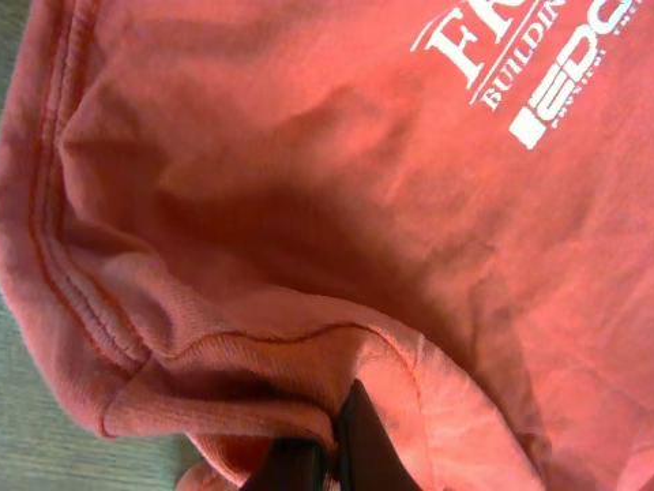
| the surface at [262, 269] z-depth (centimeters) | 15 |
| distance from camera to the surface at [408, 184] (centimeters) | 16 |
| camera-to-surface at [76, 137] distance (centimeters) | 13 |
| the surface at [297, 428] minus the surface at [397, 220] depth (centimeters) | -10 |
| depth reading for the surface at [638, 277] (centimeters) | 20 |
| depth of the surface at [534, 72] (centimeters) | 17 |
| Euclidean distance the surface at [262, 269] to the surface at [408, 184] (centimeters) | 6 |
